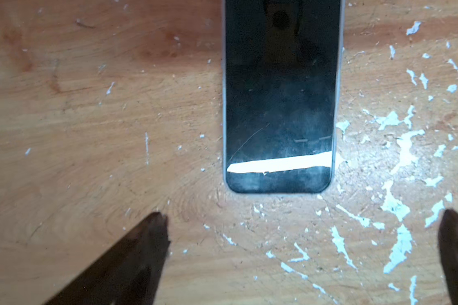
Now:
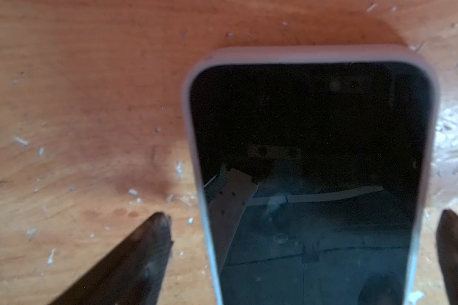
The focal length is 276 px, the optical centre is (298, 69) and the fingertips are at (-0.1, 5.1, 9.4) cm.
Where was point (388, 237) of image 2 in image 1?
[323, 73]
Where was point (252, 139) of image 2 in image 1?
out of view
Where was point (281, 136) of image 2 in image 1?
out of view
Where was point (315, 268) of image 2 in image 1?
[281, 96]
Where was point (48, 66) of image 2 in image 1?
out of view
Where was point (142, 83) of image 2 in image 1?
out of view
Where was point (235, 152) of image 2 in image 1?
[245, 5]
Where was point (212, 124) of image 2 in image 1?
out of view
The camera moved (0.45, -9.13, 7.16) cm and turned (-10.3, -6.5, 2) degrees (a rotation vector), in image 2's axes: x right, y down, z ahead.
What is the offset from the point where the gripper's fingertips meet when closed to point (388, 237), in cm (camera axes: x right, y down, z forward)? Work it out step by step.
Same point in image 1: (323, 73)
Lens distortion: small
With the camera's turn undone = (323, 73) rotated by (10.3, 6.5, -2) degrees = (355, 21)
Shift in y = 21 - 237 = -216 px
Pixels from centre = 21 - 69 = -48 px
Depth = (focal length * move down - pixels from centre * move ahead) / shift = (276 * (-9.13) - (-48) * 7.16) / (-216) = (-2519.88 - (-343.68)) / (-216) = -2176.2 / (-216) = 10.1 cm
Right of the camera ~ 3.3 cm
Down from the camera ~ 5.8 cm
From the fingertips = (right, down, depth) - fingertips = (3.3, 5.8, 10.1) - (-0.1, 5.1, 9.4) = (3.4, 0.7, 0.7) cm
Would the fingertips close on that exact spot? maybe
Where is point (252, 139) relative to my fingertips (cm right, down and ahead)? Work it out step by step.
Same point in image 1: out of view, so can't triangulate
Depth ~ 8.9 cm
Right of the camera ~ -1.5 cm
Down from the camera ~ 2.1 cm
From the fingertips = (right, down, depth) - fingertips = (-1.5, 2.1, 8.9) - (-0.1, 5.1, 9.4) = (-1.4, -3.0, -0.5) cm
Would the fingertips close on that exact spot? no
